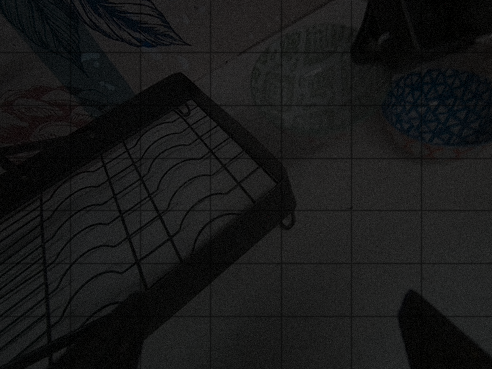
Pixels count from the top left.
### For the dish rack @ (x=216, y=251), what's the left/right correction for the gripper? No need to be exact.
left 44 mm

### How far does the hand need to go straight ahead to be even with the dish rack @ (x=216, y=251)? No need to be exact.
approx. 97 mm

